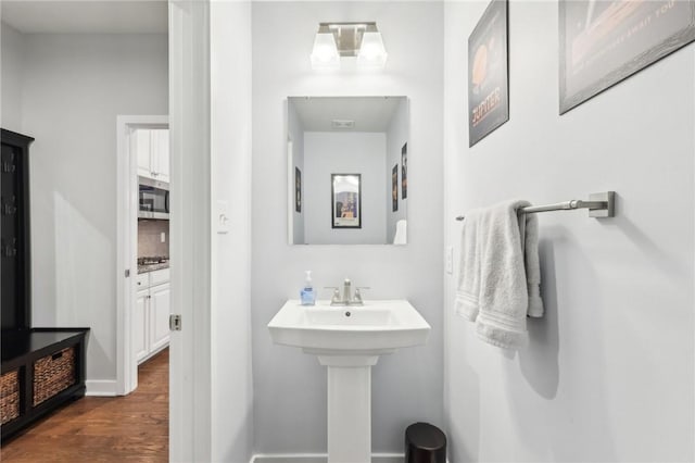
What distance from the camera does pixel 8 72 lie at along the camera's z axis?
265cm

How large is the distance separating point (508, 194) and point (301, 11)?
1.49 m

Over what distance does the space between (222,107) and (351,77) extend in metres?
0.80

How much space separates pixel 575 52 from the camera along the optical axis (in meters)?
0.85

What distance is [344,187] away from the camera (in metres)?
2.01

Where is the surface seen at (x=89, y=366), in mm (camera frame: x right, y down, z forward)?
(-1981, 1039, 2811)

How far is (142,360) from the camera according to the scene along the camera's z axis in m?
3.31

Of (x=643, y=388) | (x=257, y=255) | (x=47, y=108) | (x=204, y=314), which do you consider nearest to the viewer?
(x=643, y=388)

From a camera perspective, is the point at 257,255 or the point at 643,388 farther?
the point at 257,255

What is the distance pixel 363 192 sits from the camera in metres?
2.01

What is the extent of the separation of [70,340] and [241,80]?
2285mm

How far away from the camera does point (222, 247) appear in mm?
1441

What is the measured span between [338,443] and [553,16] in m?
1.74

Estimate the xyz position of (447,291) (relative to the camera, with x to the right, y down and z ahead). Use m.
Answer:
(0.52, 0.31, 1.88)

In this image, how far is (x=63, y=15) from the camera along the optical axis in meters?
2.55

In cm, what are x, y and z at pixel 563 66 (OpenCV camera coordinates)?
(53, -40, 90)

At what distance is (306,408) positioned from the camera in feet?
6.45

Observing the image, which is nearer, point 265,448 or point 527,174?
point 527,174

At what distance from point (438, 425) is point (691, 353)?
1652 millimetres

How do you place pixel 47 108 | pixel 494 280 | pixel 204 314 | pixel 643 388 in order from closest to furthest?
pixel 643 388 → pixel 494 280 → pixel 204 314 → pixel 47 108

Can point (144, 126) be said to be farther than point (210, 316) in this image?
Yes

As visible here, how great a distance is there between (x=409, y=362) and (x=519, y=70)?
1.48m

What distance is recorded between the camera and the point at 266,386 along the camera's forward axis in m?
1.96
